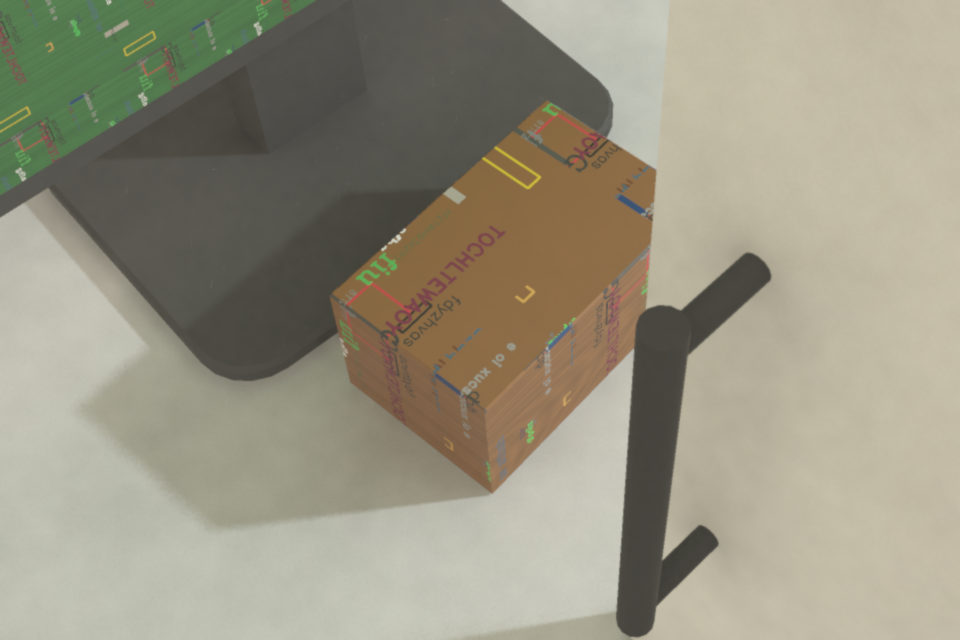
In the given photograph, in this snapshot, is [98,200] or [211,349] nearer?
[211,349]

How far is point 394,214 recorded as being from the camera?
646 millimetres

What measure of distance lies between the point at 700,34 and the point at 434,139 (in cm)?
39.1

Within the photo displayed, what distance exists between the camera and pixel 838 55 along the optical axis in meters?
0.256

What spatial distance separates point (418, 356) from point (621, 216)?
0.316ft

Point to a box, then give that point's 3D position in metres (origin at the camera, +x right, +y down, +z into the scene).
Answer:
[505, 295], at (0.009, -0.009, 0.554)

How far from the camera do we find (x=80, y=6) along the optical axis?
52.7 cm

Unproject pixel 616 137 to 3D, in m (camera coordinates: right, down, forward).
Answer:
(0.061, -0.082, 0.675)

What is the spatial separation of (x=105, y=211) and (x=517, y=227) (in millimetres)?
196

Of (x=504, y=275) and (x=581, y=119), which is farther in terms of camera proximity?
(x=581, y=119)

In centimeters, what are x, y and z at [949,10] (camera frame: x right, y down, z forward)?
(7.2, -4.7, 23.0)

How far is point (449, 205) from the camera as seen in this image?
1.895 ft

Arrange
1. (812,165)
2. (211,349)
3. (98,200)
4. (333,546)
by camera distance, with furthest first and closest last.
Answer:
(98,200) > (211,349) > (333,546) > (812,165)

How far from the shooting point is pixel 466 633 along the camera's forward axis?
552mm

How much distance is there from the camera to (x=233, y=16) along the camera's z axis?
58.1 cm

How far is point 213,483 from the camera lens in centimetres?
59.1

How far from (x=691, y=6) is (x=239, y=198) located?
402mm

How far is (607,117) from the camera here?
2.196ft
